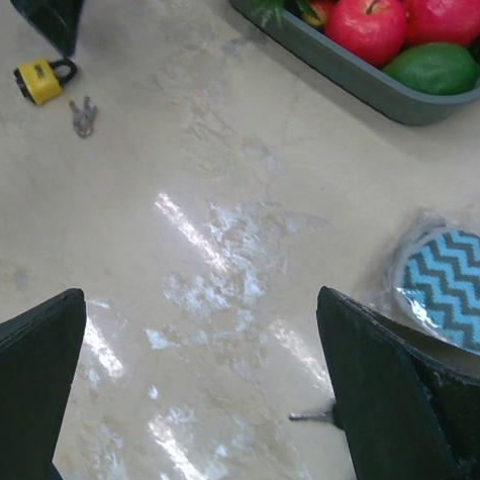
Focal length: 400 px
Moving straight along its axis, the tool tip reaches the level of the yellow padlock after thirty-five centimetres.
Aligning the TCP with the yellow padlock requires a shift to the left.
